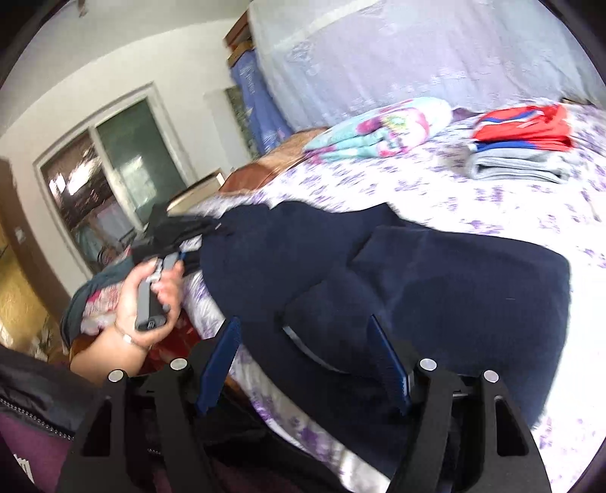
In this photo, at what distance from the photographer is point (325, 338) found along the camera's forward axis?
0.156 meters

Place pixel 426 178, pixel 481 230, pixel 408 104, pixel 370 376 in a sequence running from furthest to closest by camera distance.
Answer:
pixel 408 104 > pixel 426 178 > pixel 481 230 > pixel 370 376

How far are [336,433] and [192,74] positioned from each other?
2151 millimetres

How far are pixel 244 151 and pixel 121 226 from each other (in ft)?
4.122

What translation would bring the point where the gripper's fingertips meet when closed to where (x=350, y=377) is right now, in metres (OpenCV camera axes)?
(0.028, 0.039, 0.005)

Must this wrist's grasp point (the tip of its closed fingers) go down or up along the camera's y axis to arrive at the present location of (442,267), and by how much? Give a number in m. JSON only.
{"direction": "up", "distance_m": 0.029}

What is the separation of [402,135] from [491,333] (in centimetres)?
52.9

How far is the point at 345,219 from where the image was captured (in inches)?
11.86

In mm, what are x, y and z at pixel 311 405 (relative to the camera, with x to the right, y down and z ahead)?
(4, 92, 127)

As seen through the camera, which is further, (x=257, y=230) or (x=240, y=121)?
(x=240, y=121)

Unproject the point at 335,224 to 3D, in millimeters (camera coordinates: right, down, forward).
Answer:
(40, -44, 299)

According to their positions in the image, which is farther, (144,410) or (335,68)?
(335,68)

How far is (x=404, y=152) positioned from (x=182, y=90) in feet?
5.778

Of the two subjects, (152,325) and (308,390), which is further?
(152,325)

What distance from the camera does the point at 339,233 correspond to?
0.283 metres

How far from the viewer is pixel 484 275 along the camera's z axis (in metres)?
0.146

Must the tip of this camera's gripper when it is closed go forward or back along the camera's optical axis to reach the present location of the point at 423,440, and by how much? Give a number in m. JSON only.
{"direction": "back", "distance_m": 0.089}

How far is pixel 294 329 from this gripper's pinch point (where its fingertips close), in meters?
0.051

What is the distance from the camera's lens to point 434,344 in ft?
0.435

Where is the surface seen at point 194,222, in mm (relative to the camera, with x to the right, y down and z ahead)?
(-160, -52, 311)

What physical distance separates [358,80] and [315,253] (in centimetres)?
94.5

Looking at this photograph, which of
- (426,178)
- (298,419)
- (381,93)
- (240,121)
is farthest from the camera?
(240,121)

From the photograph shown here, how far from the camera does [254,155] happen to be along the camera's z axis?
1.762 m

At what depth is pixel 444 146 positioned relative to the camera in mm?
485

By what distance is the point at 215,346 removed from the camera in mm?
88

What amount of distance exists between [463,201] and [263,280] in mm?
293

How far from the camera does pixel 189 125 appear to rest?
55.88 inches
